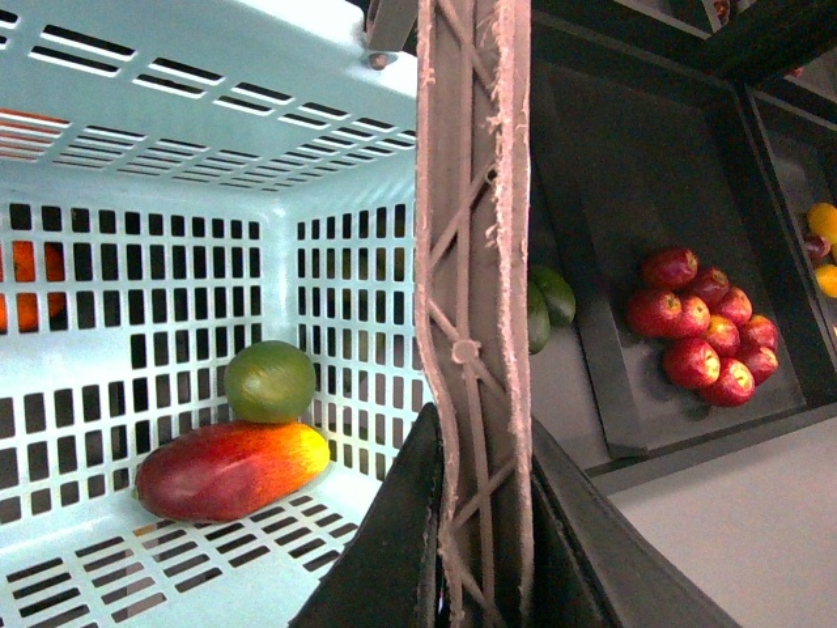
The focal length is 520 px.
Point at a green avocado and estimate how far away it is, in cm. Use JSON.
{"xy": [272, 381], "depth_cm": 32.9}
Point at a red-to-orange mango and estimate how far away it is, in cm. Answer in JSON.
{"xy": [232, 469], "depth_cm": 30.9}
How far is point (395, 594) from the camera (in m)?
0.059
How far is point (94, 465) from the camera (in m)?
0.315
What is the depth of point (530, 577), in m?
0.070
